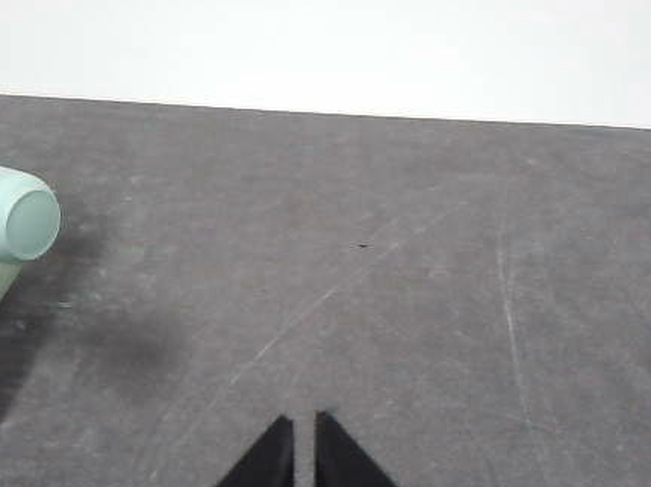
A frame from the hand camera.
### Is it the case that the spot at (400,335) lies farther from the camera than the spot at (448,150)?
No

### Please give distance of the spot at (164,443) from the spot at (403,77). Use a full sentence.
The actual distance between the spot at (164,443) and the spot at (403,77) is close to 19.8 inches.

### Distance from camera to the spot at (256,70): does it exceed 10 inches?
Yes

